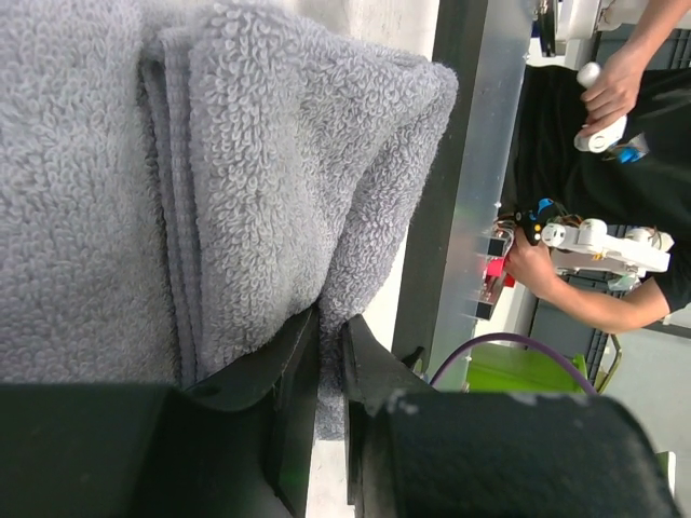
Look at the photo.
- jaw tip to the grey towel at (270, 162) distance: 7.1 cm
